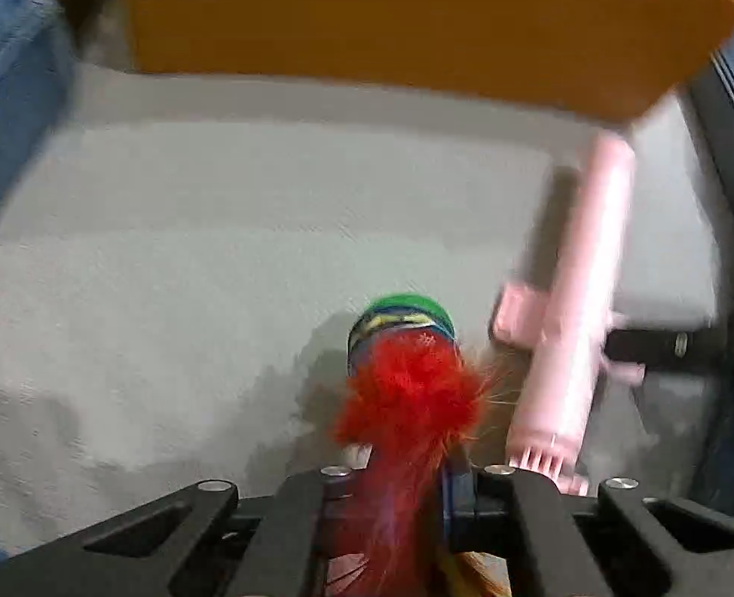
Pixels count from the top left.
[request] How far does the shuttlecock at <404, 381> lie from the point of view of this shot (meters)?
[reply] 0.126
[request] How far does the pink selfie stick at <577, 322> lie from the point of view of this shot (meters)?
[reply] 0.215
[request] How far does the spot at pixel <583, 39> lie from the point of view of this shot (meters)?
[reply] 0.231
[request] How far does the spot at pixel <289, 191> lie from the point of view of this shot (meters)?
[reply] 0.233
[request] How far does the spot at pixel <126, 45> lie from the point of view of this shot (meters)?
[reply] 0.242
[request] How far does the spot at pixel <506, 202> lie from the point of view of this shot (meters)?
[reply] 0.258
